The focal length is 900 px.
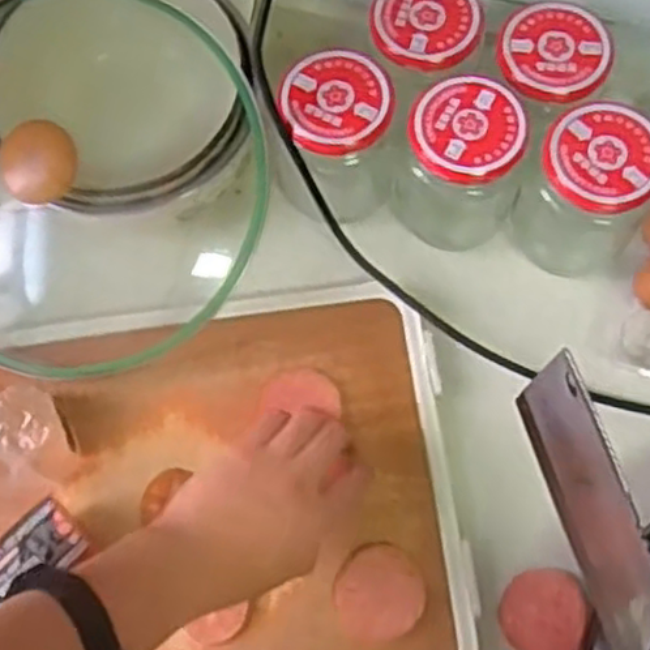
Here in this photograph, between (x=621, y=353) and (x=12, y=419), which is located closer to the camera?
(x=12, y=419)

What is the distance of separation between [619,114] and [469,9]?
13.6 centimetres

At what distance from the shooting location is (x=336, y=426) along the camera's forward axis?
0.606 metres

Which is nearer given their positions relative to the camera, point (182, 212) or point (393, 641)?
point (393, 641)

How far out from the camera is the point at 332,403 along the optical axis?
2.270ft

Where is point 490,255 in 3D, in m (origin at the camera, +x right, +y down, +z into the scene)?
(0.139, -0.059, 0.761)

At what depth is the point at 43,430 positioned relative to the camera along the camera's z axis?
2.095ft

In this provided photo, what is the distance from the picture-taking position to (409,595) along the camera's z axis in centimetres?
64.7

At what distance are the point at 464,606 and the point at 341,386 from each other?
7.18 inches

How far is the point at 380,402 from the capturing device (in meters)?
0.694

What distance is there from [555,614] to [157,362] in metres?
0.348

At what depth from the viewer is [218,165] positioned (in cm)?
69.1

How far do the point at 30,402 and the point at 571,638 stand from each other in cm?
41.8

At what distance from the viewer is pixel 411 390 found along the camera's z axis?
697 millimetres

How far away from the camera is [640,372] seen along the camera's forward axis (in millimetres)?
690

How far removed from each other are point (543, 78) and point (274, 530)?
382 millimetres

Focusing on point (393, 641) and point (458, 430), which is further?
point (458, 430)

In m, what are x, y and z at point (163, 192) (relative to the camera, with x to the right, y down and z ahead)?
(-0.124, -0.102, 0.691)

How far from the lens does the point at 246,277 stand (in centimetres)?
77.7

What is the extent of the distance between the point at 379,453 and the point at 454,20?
32.8 cm

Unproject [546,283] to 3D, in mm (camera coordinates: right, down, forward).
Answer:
(185, -34, 756)
